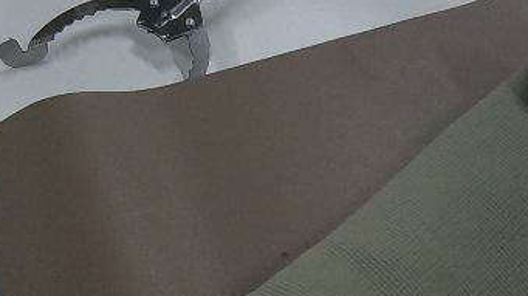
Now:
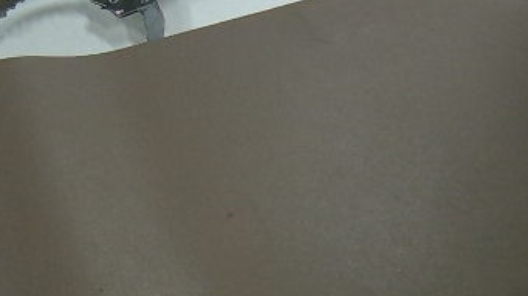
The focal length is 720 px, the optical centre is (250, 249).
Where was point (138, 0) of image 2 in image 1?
[184, 25]
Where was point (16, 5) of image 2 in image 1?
[63, 28]
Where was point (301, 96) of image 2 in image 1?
[353, 134]
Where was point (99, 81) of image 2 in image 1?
[153, 116]
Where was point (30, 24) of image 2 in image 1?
[76, 46]
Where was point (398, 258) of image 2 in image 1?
out of view
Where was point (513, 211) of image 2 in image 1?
out of view
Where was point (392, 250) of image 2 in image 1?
[446, 294]
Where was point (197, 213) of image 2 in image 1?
[251, 252]
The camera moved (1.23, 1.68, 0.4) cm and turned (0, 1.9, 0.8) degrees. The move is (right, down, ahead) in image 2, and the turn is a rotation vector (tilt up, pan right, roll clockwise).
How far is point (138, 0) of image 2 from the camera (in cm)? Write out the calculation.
Same point in image 1: (184, 25)
Lens distortion: small
Corrected for the turn = (184, 25) rotated by (0, -1.9, -0.8) degrees = (157, 25)
Shift in y = 25 - 0 = 25 px
Pixels from centre = 25 - 249 = -224 px
Depth = (focal length · move down - pixels from centre · move ahead) / shift = (720 · 1.68 - (-224) · 0.4) / 25 = (1209.6 - (-89.6)) / 25 = 1299.2 / 25 = 52.0 cm
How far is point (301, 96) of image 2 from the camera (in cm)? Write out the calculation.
Same point in image 1: (353, 134)
Lens distortion: small
Corrected for the turn = (353, 134) rotated by (0, -1.9, -0.8) degrees = (327, 133)
Shift in y = 133 - 96 = 37 px
Pixels from centre = 133 - 249 = -116 px
Depth = (focal length · move down - pixels from centre · move ahead) / shift = (720 · 1.68 - (-116) · 0.4) / 37 = (1209.6 - (-46.4)) / 37 = 1256 / 37 = 33.9 cm
